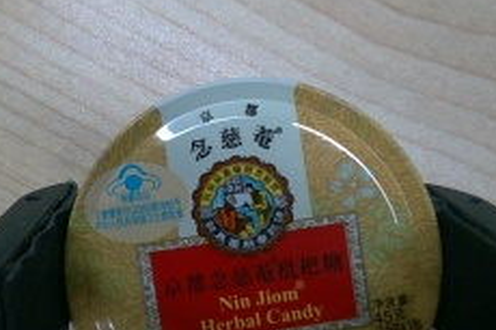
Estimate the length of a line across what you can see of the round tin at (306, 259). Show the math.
Physical span ~ 6.2 cm
Endpoints: (67, 259), (438, 259)
Span in the image = 438 - 67 = 371 px
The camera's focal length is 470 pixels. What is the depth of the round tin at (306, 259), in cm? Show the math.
Depth = focal length * physical span / span in the image = 470 * 6.2 / 371 = 7.9 cm
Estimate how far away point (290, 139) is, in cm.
7.5
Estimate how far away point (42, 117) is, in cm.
11.2
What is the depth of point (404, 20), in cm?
11.1
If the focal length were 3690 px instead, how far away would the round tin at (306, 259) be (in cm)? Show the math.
Depth = focal length * physical span / span in the image = 3690 * 6.2 / 371 = 61.7 cm
